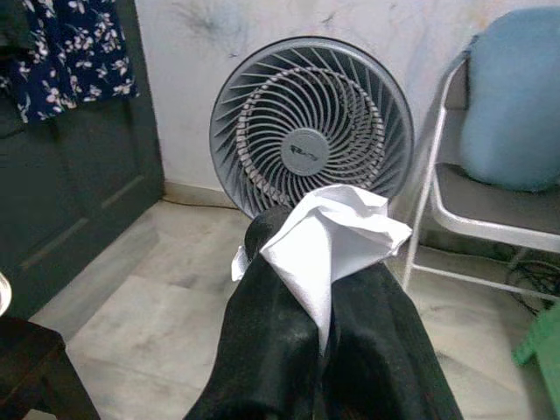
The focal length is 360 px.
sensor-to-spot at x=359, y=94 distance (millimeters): 427
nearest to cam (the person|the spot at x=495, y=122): not found
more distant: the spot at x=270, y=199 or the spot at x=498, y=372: spot at x=498, y=372
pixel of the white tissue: x=338, y=233
